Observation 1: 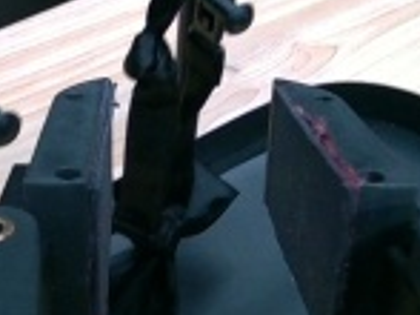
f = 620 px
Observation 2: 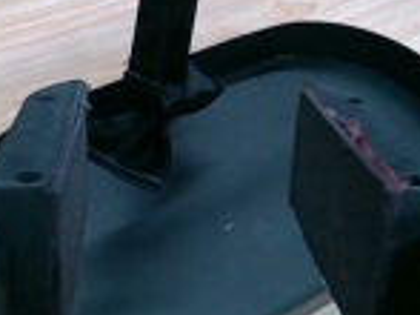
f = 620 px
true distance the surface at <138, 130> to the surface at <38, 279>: 205 millimeters
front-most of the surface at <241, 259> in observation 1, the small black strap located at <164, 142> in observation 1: the small black strap located at <164, 142> in observation 1
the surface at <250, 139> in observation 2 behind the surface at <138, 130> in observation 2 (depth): 92 millimeters
